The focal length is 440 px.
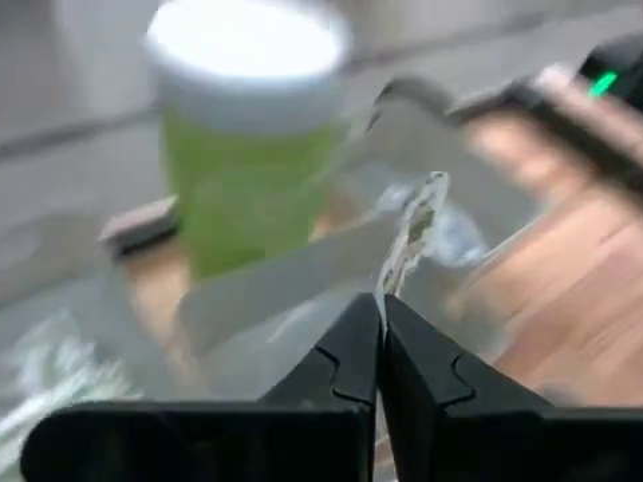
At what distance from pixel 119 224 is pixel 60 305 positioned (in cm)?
8.4

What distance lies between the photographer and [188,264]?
33.6 cm

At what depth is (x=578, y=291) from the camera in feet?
1.41

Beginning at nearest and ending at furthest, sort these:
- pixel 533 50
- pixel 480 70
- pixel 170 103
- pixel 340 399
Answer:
1. pixel 340 399
2. pixel 170 103
3. pixel 480 70
4. pixel 533 50

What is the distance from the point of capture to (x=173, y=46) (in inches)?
8.04

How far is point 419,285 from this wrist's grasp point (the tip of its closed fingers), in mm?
253

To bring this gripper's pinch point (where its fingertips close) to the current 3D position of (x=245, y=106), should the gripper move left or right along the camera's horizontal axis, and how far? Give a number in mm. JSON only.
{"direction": "left", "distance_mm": 49}

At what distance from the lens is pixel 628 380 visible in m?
0.37

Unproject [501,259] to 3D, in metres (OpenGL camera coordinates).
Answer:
(0.186, -0.019, -0.442)

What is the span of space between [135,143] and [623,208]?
1.61m

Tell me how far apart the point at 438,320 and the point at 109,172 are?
151.2 cm

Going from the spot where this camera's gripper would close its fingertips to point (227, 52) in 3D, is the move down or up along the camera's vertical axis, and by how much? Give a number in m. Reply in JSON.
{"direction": "up", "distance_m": 0.110}

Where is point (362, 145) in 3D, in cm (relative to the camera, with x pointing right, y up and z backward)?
(4.4, 10.3, -46.7)

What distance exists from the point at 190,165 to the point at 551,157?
50.5cm

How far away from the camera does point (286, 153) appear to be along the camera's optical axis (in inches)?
9.27

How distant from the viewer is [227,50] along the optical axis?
21.0cm

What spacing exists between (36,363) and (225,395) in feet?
0.41

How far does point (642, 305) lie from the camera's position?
43.0 centimetres

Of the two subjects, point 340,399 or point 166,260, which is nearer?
point 340,399

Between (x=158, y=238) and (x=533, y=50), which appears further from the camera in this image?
(x=533, y=50)

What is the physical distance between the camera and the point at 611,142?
595 mm

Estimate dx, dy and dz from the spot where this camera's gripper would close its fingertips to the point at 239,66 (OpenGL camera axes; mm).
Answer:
(-51, 101, -94)

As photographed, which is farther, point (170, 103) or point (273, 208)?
point (273, 208)

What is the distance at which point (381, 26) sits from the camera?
2.63m

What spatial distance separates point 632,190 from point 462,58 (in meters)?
2.29

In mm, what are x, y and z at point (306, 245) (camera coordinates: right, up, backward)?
(-11, -3, -315)

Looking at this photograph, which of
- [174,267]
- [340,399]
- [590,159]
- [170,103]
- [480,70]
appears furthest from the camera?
[480,70]
